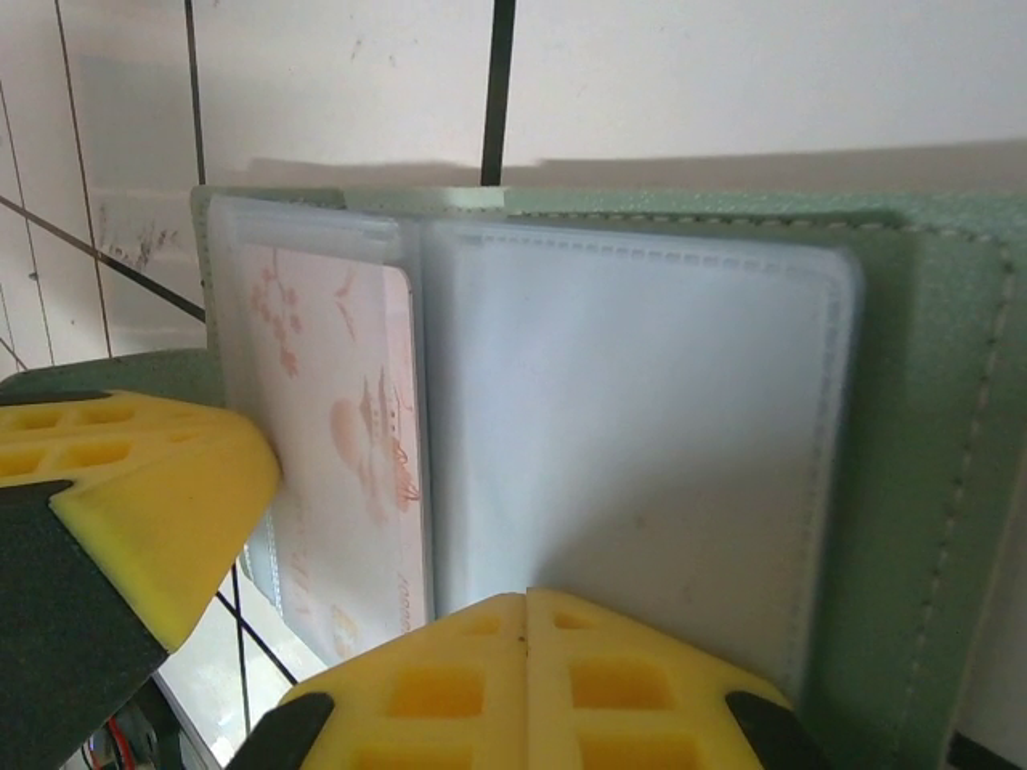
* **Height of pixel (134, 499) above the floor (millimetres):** 41
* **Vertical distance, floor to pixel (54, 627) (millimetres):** 55
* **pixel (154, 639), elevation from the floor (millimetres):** 43
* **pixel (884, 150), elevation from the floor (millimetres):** 0
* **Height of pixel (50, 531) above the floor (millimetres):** 53
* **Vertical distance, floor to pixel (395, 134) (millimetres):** 0
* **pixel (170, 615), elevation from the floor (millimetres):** 40
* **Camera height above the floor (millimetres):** 67
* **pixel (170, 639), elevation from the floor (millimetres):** 40
